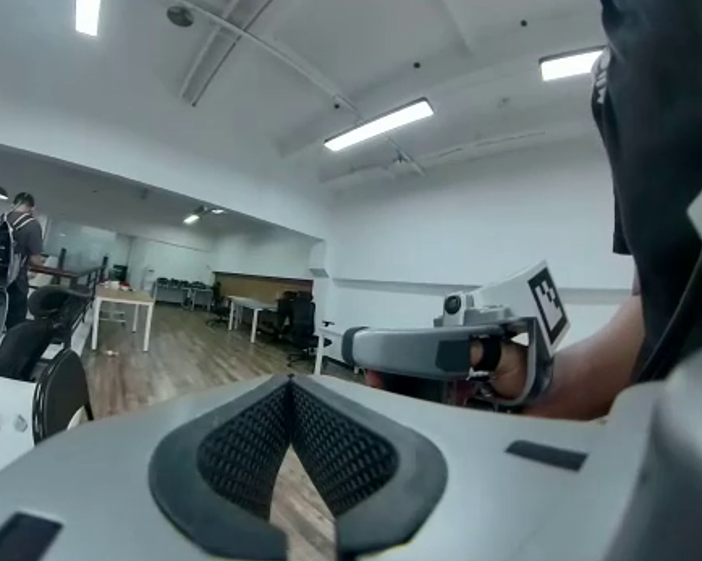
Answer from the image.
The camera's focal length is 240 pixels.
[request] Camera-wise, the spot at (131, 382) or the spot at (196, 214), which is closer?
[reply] The spot at (131, 382).
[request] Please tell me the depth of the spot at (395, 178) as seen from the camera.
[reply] 3.68 metres.
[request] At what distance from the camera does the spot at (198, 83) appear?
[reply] 1.92 metres.
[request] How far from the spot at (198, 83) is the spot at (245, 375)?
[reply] 3.73 metres.
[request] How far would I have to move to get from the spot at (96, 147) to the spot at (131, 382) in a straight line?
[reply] 2.58 metres.
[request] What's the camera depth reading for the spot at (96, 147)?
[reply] 1.43 metres.
